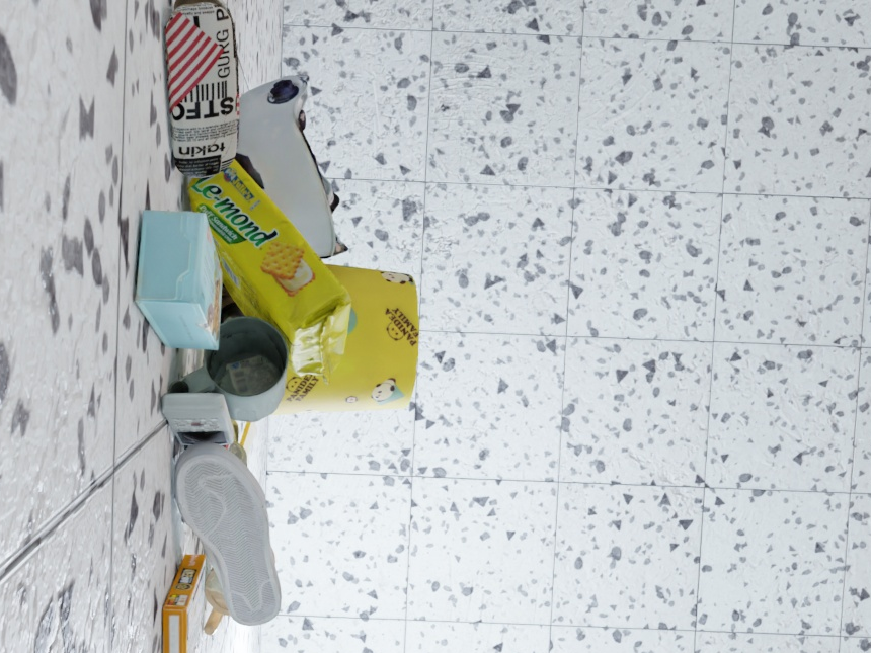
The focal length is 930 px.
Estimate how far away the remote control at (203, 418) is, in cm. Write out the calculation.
Edges: (165, 418), (231, 418)
Real size parallel to the image plane ≈ 6.5 cm
Size in pixels = 231 - 165 = 66 px
Depth = focal length * real size / size in pixels = 930 * 6.5 / 66 = 91.6 cm
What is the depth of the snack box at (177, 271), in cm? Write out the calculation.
Edges: (183, 211), (175, 348)
Real size parallel to the image plane ≈ 11.5 cm
Size in pixels = sqrt((183 - 175)^2 + (348 - 211)^2) = 137 px
Depth = focal length * real size / size in pixels = 930 * 11.5 / 137 = 78.1 cm
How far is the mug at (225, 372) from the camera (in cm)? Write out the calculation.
Edges: (171, 390), (287, 345)
Real size parallel to the image plane ≈ 12.6 cm
Size in pixels = sqrt((287 - 171)^2 + (390 - 345)^2) = 124 px
Depth = focal length * real size / size in pixels = 930 * 12.6 / 124 = 94.5 cm
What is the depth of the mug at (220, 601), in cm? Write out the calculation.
Edges: (205, 597), (279, 597)
Real size parallel to the image plane ≈ 10.6 cm
Size in pixels = 279 - 205 = 74 px
Depth = focal length * real size / size in pixels = 930 * 10.6 / 74 = 133.2 cm
